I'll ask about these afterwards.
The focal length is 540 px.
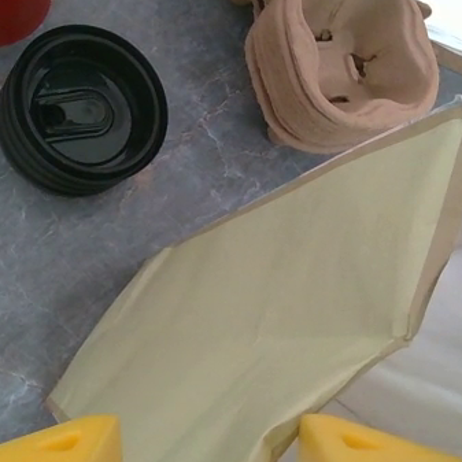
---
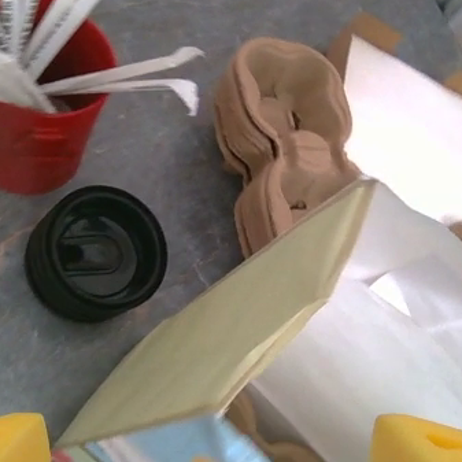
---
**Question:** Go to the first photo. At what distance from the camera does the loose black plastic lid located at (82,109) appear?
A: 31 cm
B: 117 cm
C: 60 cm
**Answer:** A

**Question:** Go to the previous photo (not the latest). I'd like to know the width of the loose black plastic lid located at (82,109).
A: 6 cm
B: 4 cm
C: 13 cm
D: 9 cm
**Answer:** D

